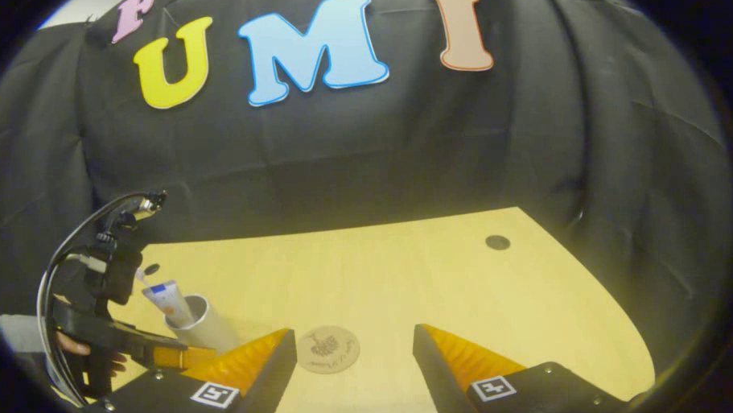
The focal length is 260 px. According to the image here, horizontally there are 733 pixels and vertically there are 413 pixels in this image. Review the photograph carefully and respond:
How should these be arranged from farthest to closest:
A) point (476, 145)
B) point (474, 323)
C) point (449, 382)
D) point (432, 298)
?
1. point (476, 145)
2. point (432, 298)
3. point (474, 323)
4. point (449, 382)

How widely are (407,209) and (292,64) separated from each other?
0.495 m

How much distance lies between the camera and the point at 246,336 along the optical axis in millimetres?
298

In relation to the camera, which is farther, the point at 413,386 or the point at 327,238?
the point at 327,238

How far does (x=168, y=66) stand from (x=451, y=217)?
0.932m

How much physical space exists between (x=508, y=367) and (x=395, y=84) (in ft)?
1.900

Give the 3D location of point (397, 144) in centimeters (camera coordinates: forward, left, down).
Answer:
(57.6, -7.3, -16.1)

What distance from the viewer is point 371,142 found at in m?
0.577

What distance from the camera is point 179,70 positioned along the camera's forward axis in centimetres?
49.1

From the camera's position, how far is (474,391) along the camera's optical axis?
6.5cm

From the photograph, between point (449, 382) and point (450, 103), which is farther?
point (450, 103)

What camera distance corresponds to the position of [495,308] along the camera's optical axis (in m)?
0.312

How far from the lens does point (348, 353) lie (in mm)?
272

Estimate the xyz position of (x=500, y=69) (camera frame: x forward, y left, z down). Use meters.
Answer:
(0.484, -0.327, -0.375)

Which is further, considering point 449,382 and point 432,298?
point 432,298

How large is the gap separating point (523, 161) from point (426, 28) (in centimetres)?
43.7

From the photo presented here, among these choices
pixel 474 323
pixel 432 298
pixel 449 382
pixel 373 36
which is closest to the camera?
pixel 449 382

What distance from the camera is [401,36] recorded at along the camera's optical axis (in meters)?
0.463

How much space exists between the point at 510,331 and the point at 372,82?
0.581 m

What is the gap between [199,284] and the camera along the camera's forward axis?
427mm

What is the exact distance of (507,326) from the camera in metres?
0.276

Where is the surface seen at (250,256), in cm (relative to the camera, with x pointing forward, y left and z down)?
(52.7, 25.8, 12.6)

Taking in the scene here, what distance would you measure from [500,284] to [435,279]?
108 mm
